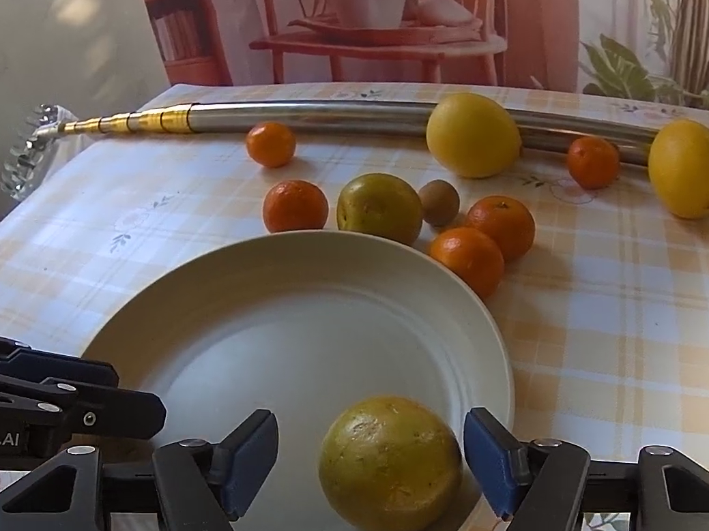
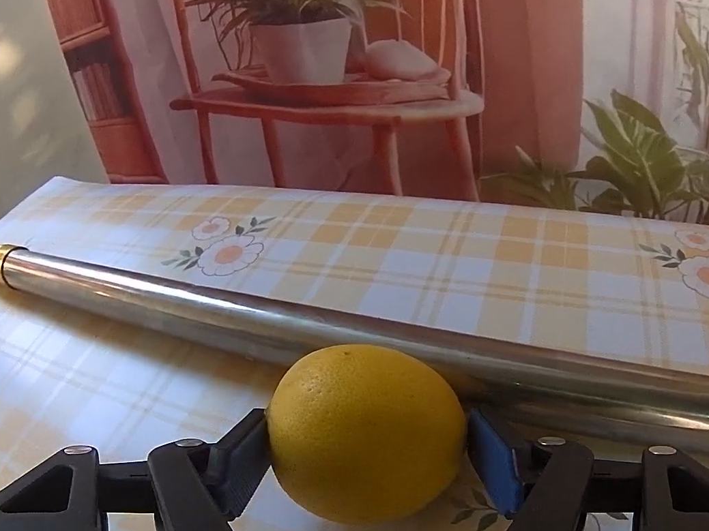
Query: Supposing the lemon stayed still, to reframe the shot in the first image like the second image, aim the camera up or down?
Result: up
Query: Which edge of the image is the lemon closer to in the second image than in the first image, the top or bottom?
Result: bottom
